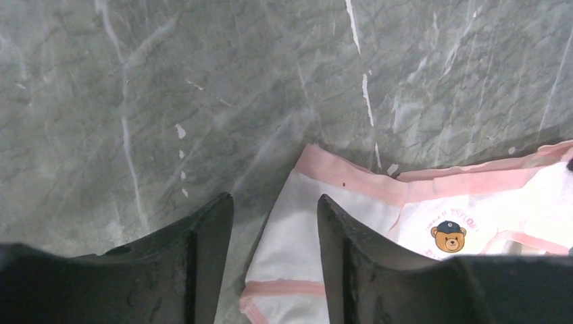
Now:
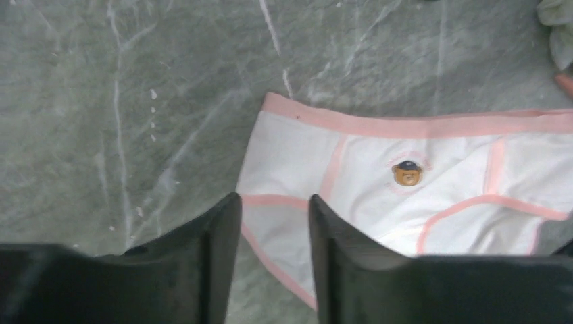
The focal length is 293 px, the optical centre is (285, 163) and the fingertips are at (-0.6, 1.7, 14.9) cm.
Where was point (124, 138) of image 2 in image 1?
[145, 197]
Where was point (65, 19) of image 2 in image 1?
[27, 25]
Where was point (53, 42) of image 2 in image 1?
[14, 65]
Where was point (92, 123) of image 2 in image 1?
[97, 182]
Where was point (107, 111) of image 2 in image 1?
[115, 164]
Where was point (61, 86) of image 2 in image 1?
[40, 135]
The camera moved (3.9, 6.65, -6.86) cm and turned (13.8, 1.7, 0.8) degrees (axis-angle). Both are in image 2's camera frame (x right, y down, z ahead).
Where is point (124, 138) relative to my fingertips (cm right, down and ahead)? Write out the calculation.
Match in image 1: (145, 197)
Lens distortion: small
Without the rotation = (145, 197) rotated by (-13.8, -1.7, -0.8) degrees = (126, 275)
Disparity in y = 275 - 138 = 137 px
Pixels from centre = 275 - 163 = 112 px
Depth = (focal length * move down - pixels from centre * move ahead) / disparity = (293 * 6.65 - 112 * (-6.86)) / 137 = (1948.45 - (-768.32)) / 137 = 2716.77 / 137 = 19.8 cm
Right of the camera ~ -11.0 cm
Down from the camera ~ -1.8 cm
Offset = (right, down, depth) - fingertips = (-11.0, -1.8, 19.8) - (-0.6, 1.7, 14.9) = (-10.4, -3.5, 4.9) cm
Would the fingertips close on that exact spot? no
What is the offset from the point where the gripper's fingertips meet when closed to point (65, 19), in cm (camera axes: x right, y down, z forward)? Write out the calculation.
Match in image 1: (27, 25)
Lens distortion: small
Without the rotation = (27, 25) rotated by (-13.8, -1.7, -0.8) degrees = (31, 105)
Disparity in y = 105 - 19 = 86 px
Pixels from centre = 105 - 163 = -58 px
Depth = (focal length * move down - pixels from centre * move ahead) / disparity = (293 * 6.65 - (-58) * (-6.86)) / 86 = (1948.45 - 397.88) / 86 = 1550.57 / 86 = 18.0 cm
Right of the camera ~ -13.8 cm
Down from the camera ~ -9.0 cm
Offset = (right, down, depth) - fingertips = (-13.8, -9.0, 18.0) - (-0.6, 1.7, 14.9) = (-13.2, -10.7, 3.1) cm
Would the fingertips close on that exact spot? no
